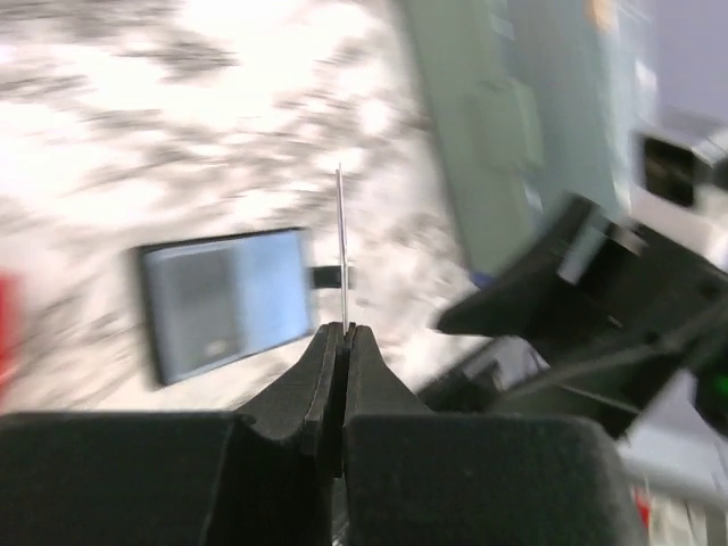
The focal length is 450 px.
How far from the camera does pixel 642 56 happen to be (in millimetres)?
499

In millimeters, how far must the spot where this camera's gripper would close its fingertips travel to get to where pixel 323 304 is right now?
297

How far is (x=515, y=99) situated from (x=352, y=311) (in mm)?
281

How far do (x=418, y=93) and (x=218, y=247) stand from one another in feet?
1.082

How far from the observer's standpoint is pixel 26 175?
0.261 meters

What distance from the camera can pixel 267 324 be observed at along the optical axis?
1.259 feet

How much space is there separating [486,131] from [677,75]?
1.146 ft

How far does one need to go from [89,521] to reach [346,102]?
1.525 ft

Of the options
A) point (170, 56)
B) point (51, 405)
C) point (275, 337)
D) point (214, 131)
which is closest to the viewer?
point (51, 405)

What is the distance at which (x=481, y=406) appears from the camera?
65.0cm

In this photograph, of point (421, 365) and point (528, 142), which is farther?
point (421, 365)

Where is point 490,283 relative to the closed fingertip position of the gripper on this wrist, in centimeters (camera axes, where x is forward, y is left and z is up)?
(11.9, -8.1, 1.6)

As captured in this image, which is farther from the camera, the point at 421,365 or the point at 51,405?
the point at 421,365

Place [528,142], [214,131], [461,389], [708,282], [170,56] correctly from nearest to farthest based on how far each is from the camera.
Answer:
[708,282] < [170,56] < [214,131] < [528,142] < [461,389]

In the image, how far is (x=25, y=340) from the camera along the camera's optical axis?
26.5 cm

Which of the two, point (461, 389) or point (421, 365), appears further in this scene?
point (461, 389)

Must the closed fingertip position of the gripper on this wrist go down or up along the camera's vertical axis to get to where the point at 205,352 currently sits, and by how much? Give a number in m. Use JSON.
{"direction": "down", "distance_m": 0.037}

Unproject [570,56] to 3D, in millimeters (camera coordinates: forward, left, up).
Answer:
(430, -197, 216)

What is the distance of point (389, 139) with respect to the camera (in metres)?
0.505

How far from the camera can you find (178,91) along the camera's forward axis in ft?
1.064

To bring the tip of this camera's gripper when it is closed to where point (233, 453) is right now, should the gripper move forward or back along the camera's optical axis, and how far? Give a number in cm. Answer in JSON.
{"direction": "back", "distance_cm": 11.5}

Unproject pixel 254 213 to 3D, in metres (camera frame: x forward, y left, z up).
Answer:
(0.379, 0.097, 0.055)

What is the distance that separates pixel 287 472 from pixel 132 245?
304 mm

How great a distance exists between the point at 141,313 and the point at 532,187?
0.425 m

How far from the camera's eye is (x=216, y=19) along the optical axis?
343mm

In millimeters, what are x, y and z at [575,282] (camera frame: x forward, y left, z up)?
(282, -132, -3)

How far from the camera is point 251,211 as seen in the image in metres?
0.377
